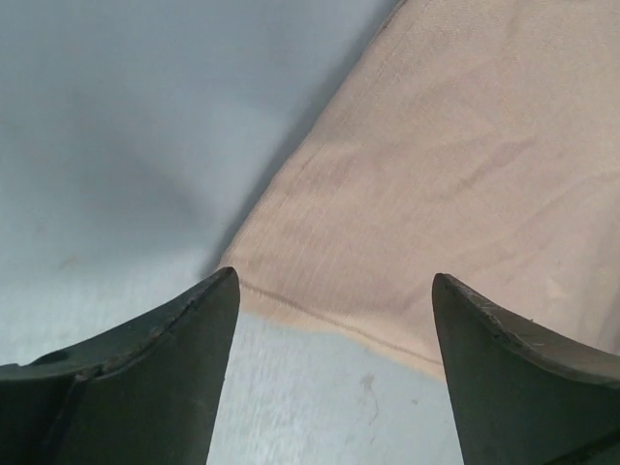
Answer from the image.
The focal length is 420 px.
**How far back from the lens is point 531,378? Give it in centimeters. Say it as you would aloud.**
Seven centimetres.

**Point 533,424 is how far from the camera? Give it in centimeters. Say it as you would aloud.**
Seven centimetres.

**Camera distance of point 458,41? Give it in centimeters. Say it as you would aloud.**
Nineteen centimetres.

